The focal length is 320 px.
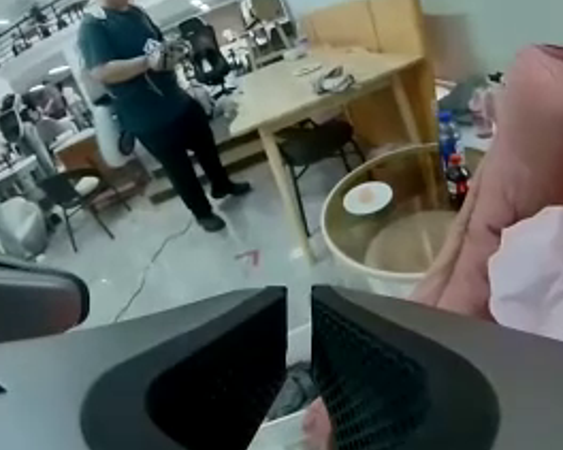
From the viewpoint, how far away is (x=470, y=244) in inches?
18.31

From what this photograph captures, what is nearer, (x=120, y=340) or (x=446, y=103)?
(x=120, y=340)

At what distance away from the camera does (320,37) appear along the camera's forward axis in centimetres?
214.5

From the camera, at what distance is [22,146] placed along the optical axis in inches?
118.36

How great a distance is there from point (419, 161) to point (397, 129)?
0.310 m

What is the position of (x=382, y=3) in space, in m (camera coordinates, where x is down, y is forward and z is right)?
(-0.949, 1.130, 0.445)

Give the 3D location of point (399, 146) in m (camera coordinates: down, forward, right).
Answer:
(-0.343, 1.381, 0.543)

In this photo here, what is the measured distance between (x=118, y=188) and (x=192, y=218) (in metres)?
1.104

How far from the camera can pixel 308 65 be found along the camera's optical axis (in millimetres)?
1619

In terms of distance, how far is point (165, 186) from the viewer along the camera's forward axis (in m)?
2.762

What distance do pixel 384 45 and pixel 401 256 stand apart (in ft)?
3.451

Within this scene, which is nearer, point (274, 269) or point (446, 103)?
point (446, 103)

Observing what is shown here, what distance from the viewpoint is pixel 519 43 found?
2.651ft

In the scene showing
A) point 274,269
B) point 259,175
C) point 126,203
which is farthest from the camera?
point 126,203

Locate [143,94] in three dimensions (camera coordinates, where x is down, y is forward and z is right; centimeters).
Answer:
(-66.1, 157.0, -75.8)

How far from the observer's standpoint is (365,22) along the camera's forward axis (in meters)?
1.373

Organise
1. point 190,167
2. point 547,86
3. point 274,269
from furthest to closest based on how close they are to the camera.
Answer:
point 190,167
point 274,269
point 547,86

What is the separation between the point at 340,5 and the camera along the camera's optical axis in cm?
157.1

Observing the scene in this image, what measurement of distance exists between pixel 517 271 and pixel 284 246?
136.6 centimetres

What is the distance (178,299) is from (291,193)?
85.2 centimetres

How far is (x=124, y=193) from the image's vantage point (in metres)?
2.908

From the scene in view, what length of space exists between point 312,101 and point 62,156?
2.546 metres

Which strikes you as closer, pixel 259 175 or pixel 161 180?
pixel 259 175
